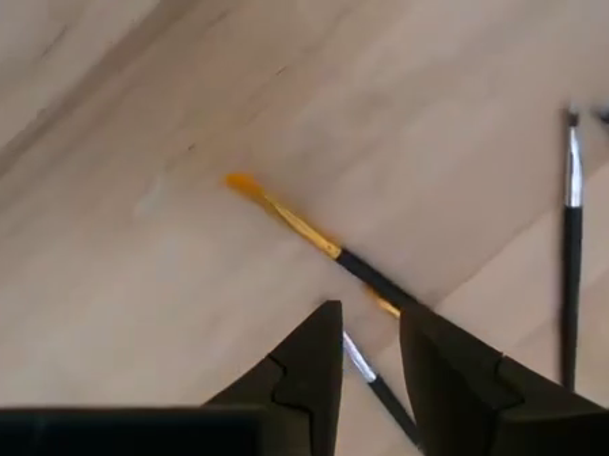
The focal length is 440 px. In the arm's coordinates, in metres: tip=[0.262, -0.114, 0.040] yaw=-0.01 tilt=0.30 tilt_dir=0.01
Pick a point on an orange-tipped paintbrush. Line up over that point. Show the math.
Orange-tipped paintbrush: pixel (304, 230)
Going straight down, the gripper lands at: (321, 257)
Gap right in the image ≈ -0.006 m
Gap up in the image ≈ 0.012 m
Image right, in the arm's axes = (cos(yaw), sin(yaw)) = (cos(-0.01), sin(-0.01)) = (1.000, -0.010)
Image up, in the arm's axes = (-sin(yaw), cos(yaw)) = (0.010, 1.000)
Move = gap right · image right + gap up · image up = -0.006 · (1.000, -0.010) + 0.012 · (0.010, 1.000) = (-0.006, 0.012) m
New position = tip + move = (0.262, -0.114) + (-0.006, 0.012) = (0.256, -0.102) m
Length of the move = √((-0.006)² + 0.012²) = 0.013 m
Lined up before moving (within 0.02 m)? 0.013 < 0.02, so yes
